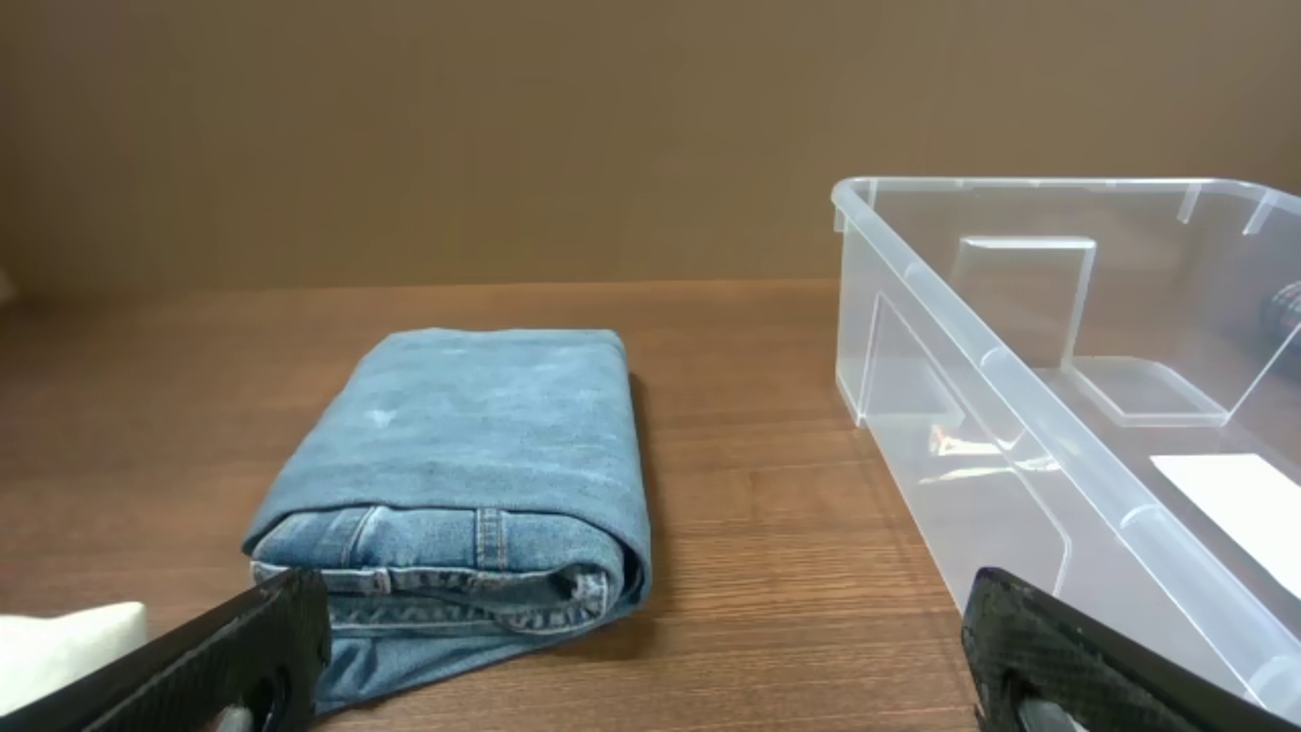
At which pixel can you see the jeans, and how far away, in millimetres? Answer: (478, 458), 316 millimetres
